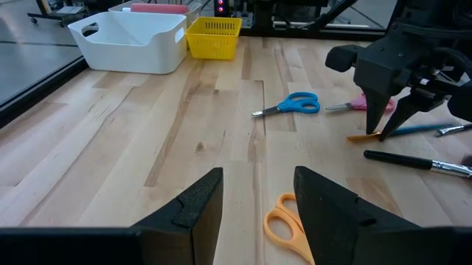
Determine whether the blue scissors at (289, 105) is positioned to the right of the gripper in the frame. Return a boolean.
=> true
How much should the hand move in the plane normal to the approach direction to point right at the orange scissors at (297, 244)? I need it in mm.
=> 39 millimetres to the right, 98 millimetres down
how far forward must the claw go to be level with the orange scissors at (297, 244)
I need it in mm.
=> 59 millimetres
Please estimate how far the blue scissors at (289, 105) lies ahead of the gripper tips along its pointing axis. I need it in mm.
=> 274 millimetres
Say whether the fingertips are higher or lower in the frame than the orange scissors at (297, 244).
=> higher
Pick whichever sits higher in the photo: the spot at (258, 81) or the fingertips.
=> the spot at (258, 81)
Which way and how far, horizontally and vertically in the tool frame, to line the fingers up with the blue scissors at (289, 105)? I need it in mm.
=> 70 millimetres to the right, 30 millimetres down
